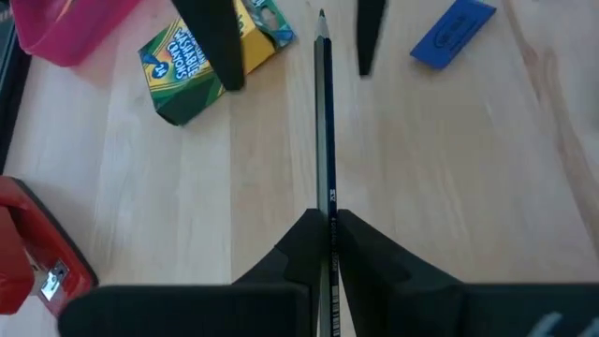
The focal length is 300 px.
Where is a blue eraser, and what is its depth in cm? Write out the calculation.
Location: (452, 34)
Endpoints: (439, 19), (466, 43)
Size in the image = sqrt((466 - 439)**2 + (43 - 19)**2) = 36 px
Physical size ~ 2.1 cm
Distance = focal length * physical size / size in the image = 300 * 2.1 / 36 = 17.5 cm
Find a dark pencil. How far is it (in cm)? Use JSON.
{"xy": [326, 122], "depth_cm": 10.6}
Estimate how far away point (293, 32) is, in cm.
22.1
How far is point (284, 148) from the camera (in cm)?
19.8
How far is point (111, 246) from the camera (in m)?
0.23
